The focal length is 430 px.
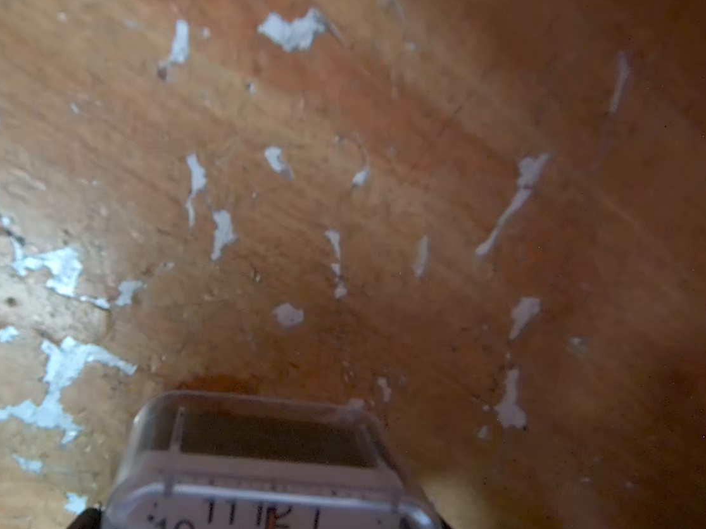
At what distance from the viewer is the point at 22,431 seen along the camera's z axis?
0.081 metres

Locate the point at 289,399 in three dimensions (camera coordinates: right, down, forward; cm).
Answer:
(-1.5, 2.9, 9.6)

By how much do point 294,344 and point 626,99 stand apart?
78 millimetres

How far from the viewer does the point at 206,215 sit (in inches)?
3.16

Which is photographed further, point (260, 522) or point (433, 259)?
point (433, 259)

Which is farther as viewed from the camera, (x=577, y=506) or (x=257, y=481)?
(x=577, y=506)

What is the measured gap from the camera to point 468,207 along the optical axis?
95 mm

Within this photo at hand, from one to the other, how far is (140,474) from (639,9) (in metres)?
0.116

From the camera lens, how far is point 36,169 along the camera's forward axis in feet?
0.227

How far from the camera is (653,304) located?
11.4 centimetres

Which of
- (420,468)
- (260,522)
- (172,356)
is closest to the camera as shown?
(260,522)

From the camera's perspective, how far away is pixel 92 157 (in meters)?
0.071

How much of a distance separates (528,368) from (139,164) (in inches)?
3.78

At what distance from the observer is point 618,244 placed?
10.7 cm

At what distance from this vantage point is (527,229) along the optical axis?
0.327 ft

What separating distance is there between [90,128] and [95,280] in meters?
0.027

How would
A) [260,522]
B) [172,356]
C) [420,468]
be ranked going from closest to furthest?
[260,522] → [172,356] → [420,468]

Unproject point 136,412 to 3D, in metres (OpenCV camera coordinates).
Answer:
(-0.049, 0.031, 0.087)

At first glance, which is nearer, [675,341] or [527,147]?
[527,147]

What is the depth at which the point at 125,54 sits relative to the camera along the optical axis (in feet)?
0.227

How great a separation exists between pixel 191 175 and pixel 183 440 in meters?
0.046

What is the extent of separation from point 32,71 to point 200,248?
41mm

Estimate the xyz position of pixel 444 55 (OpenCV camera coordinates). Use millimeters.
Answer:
(15, -35, 85)
